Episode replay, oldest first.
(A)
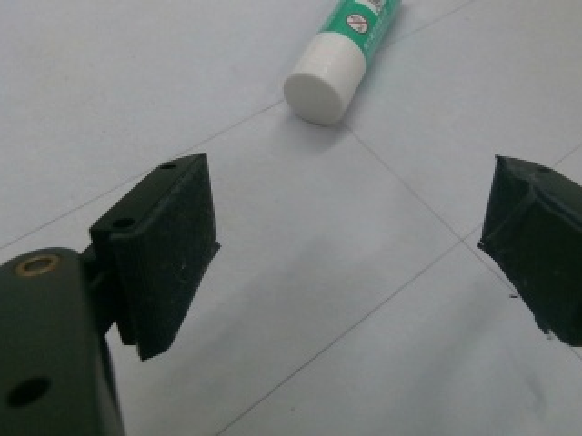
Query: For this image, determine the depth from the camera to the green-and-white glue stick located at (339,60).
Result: roughly 14.8 cm
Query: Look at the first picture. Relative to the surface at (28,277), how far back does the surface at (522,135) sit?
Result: roughly 8.2 cm
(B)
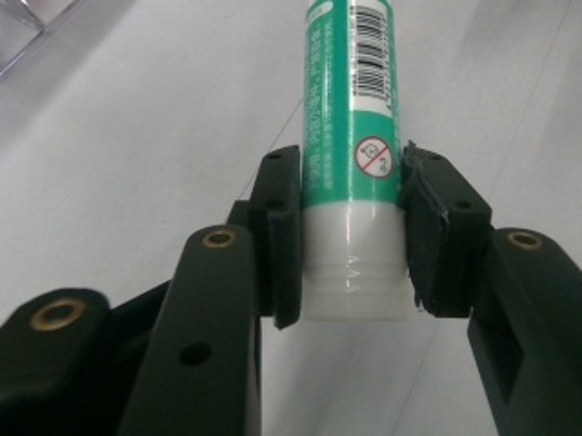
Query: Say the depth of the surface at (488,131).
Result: roughly 16.9 cm
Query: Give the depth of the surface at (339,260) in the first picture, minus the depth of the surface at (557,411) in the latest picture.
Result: 8.6 cm
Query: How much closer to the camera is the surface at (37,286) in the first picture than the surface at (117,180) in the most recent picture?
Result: 9.9 cm
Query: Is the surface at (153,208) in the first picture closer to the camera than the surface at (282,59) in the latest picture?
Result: yes
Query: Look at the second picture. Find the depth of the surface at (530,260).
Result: roughly 6.5 cm
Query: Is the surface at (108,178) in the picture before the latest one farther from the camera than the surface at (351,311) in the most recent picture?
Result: yes
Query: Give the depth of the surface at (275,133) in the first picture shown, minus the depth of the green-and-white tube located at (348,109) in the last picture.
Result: 7.7 cm
